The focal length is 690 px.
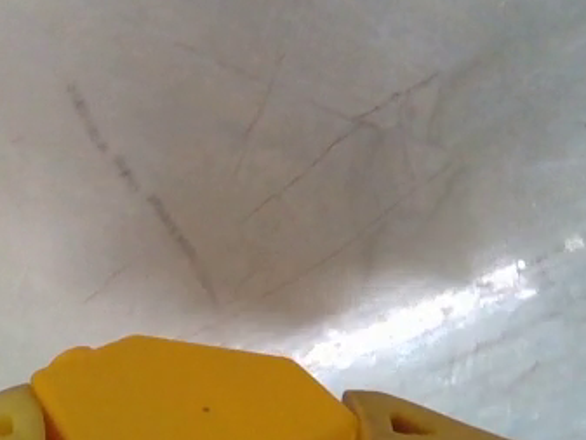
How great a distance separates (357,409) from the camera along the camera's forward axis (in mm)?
87

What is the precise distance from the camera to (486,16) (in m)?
0.095

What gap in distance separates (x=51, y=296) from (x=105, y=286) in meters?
0.012

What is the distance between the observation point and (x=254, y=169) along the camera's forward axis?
109 mm

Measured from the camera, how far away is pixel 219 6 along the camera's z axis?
0.098m

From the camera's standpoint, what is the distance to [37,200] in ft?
0.379

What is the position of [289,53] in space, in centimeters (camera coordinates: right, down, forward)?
(-0.1, -2.4, 10.0)

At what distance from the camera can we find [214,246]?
0.116 m

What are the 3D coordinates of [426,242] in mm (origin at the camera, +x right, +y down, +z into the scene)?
(20, 3, 111)

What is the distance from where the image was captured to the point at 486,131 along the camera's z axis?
102 mm

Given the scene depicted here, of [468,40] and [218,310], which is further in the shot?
[218,310]

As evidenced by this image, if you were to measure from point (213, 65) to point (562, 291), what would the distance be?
6.4 cm

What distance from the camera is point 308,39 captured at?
9.9 cm

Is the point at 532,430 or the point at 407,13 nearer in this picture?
the point at 407,13

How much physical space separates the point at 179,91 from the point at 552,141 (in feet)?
0.179

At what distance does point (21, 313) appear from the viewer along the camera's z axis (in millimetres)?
127

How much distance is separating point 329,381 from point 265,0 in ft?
0.221

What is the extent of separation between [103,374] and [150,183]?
0.037 m

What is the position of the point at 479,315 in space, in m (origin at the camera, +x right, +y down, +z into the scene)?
(0.029, 0.015, 0.116)

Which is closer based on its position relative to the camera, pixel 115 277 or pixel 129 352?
pixel 129 352

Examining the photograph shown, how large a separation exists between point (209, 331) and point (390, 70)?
56mm
